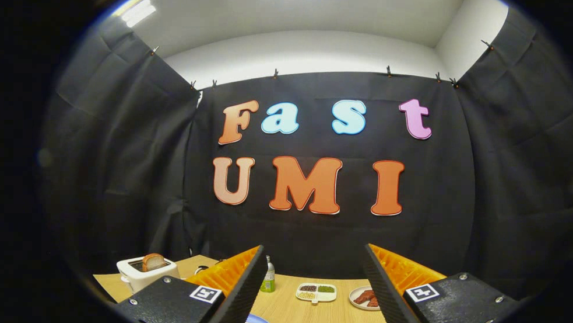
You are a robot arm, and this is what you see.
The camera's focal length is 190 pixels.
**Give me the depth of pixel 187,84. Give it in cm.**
Depth: 140.3 cm.

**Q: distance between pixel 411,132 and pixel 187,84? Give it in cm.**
It's about 175.2 cm.

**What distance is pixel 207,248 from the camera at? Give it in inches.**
Roughly 44.7 in from the viewpoint.

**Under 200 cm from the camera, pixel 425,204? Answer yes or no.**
yes

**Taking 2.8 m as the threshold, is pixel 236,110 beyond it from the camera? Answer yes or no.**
no

